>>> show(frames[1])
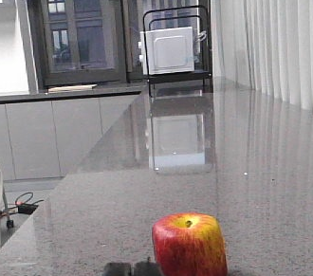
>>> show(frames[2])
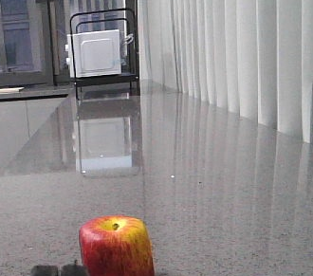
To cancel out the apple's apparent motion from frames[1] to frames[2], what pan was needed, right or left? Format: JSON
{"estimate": "left"}
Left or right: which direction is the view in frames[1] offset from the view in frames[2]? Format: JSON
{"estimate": "left"}
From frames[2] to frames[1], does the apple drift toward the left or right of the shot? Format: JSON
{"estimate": "right"}
